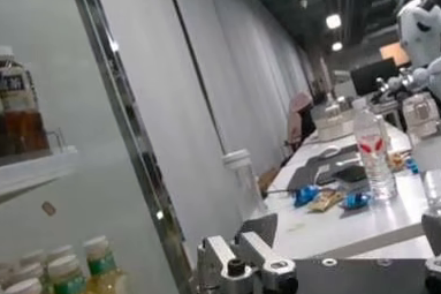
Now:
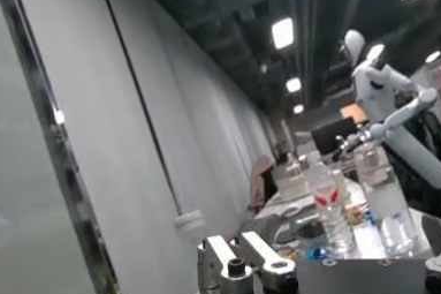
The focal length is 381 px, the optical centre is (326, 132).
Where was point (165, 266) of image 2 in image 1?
[208, 195]
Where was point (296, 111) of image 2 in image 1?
[334, 48]
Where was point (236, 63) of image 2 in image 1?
out of view
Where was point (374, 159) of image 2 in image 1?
[425, 112]
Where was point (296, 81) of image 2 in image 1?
[336, 17]
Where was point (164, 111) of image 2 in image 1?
[206, 45]
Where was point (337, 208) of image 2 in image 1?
[381, 156]
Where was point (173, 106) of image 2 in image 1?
[214, 41]
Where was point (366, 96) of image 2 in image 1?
[412, 38]
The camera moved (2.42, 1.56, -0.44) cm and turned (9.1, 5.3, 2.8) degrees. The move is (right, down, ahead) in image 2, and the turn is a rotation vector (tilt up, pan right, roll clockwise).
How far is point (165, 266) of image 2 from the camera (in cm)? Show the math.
In image 1: (208, 195)
Lens distortion: small
Without the rotation = (208, 195) rotated by (-9.1, -5.3, -2.8) degrees = (167, 270)
Disparity in y = 270 − 266 = 4 px, too small to triangulate
Depth ≈ 238.0 cm
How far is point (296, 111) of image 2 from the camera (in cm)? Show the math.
In image 1: (334, 48)
Lens distortion: small
Without the rotation = (334, 48) rotated by (-9.1, -5.3, -2.8) degrees = (296, 110)
Disparity in y = 110 − 111 = -1 px, too small to triangulate
Depth ≈ 756.1 cm
